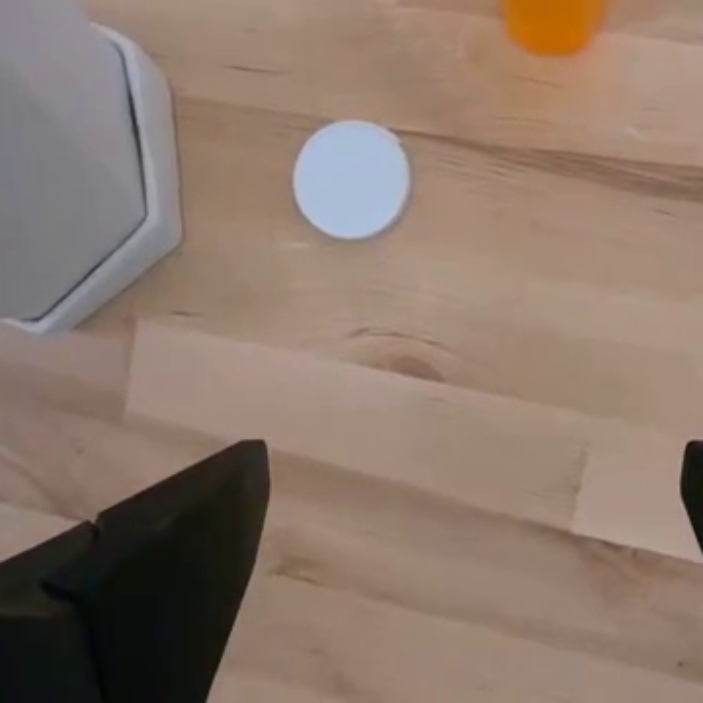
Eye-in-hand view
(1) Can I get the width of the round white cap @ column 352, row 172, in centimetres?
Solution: 4.6
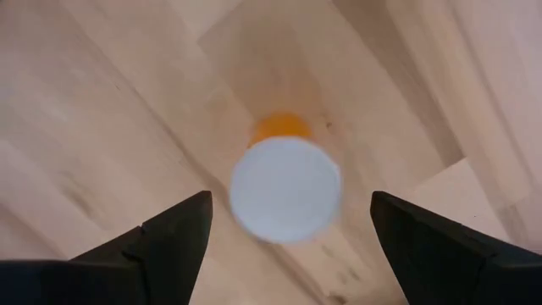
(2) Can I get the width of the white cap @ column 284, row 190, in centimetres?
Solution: 4.2
